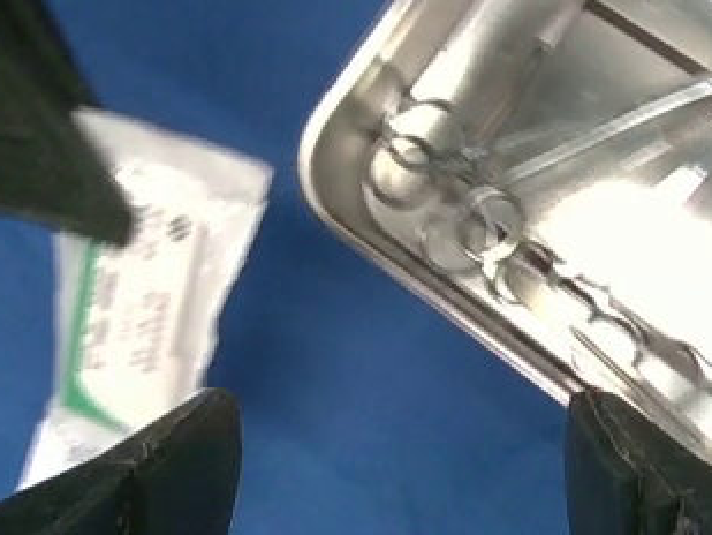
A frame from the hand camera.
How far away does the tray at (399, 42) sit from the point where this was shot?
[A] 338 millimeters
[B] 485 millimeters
A

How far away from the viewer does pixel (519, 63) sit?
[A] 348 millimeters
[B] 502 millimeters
A

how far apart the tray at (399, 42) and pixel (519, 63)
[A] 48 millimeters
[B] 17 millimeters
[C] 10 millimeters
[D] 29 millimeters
A

